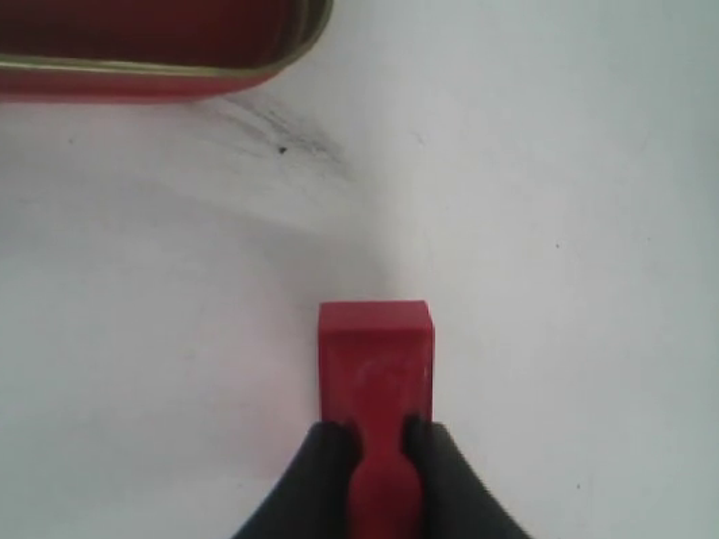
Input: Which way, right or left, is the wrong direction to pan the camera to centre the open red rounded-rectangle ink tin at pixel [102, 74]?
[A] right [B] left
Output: [A]
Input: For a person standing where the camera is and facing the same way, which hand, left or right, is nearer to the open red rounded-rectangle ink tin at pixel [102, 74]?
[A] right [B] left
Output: [B]
